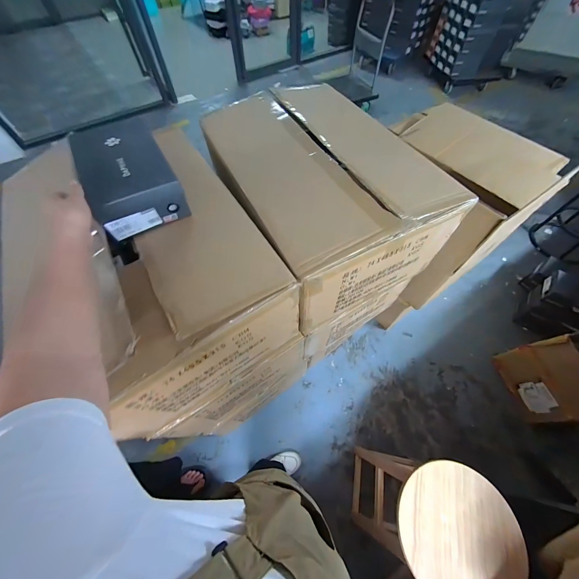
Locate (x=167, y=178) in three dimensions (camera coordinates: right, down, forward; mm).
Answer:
(-262, -237, 535)

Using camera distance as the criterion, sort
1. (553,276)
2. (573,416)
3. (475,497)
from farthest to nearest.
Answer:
(553,276), (573,416), (475,497)

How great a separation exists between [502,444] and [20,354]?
160.3 cm

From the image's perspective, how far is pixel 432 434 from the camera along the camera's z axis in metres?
1.15

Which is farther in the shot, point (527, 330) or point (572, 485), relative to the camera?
point (527, 330)

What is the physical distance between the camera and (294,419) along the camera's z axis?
1.24 meters

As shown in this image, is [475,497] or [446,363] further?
[446,363]

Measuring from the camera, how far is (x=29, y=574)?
0.14 metres

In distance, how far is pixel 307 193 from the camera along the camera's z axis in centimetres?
75.9

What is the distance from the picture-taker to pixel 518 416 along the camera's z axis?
116.1 centimetres

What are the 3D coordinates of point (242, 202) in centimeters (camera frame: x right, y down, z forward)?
(-11.8, -22.1, 63.2)

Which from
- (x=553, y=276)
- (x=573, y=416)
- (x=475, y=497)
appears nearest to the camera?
(x=475, y=497)

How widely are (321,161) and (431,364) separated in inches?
47.11

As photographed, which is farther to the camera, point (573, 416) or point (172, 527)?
point (573, 416)

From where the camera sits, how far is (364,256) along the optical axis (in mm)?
566

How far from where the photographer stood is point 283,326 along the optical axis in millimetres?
646

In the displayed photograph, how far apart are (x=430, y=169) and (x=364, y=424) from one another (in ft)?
3.67

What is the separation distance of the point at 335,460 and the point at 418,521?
0.59m

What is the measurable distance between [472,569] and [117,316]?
0.91 meters

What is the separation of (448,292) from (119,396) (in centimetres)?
177.7

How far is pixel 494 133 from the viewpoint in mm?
1239

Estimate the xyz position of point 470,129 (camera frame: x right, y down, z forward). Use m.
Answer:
(0.901, -0.795, 1.247)

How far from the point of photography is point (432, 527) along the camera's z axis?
1.957 ft
